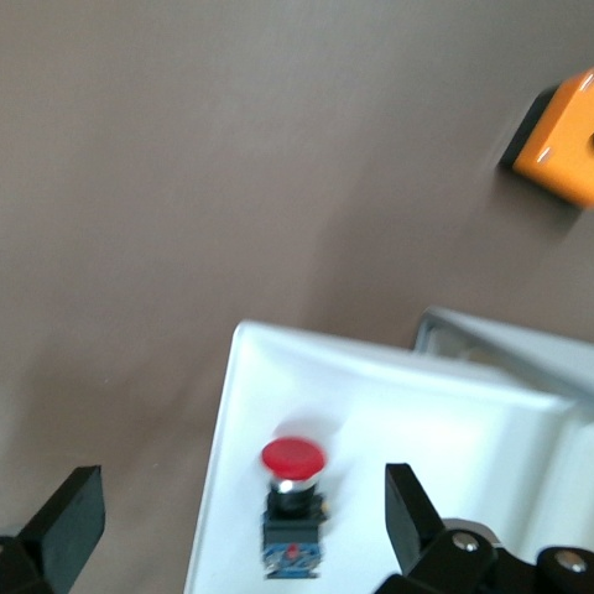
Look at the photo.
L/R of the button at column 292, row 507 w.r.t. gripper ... right
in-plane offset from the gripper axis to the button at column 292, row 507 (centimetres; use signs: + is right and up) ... 2, -8
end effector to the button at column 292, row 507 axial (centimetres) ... 11
